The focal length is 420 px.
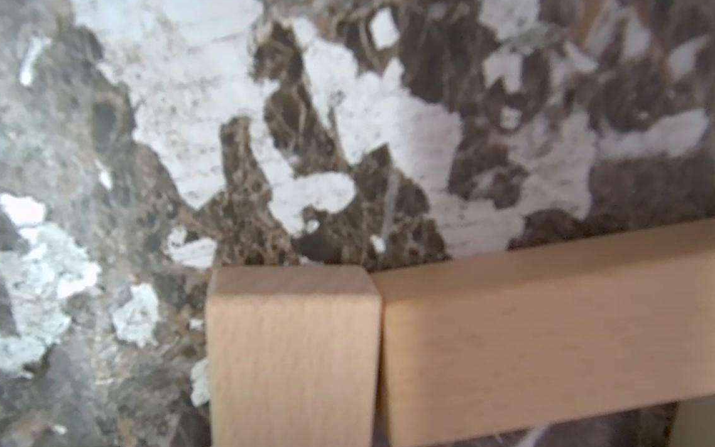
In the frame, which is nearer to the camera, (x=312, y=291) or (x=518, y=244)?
(x=312, y=291)

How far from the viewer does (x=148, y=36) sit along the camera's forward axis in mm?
65

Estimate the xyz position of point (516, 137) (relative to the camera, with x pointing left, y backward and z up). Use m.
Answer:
(-0.028, -0.085, 0.014)

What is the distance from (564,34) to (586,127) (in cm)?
1.6

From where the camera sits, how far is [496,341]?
78 mm

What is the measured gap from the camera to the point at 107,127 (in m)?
0.066

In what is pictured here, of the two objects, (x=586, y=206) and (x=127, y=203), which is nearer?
(x=127, y=203)

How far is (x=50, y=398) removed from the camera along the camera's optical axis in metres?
0.076

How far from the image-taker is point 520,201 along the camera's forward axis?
0.291ft

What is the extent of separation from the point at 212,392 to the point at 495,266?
55 mm

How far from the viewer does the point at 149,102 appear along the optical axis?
0.221ft

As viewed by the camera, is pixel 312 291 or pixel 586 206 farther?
pixel 586 206

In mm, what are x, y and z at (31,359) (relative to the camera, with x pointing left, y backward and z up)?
(64, -73, -25)

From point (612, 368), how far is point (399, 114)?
0.191 ft

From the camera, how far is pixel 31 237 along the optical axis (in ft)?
0.221

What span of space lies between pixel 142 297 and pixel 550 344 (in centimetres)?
7.5

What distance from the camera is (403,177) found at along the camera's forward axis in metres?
0.082

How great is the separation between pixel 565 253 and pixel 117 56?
85 mm

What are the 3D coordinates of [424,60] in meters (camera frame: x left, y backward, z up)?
(-0.011, -0.077, 0.026)

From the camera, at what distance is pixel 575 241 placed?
90 millimetres
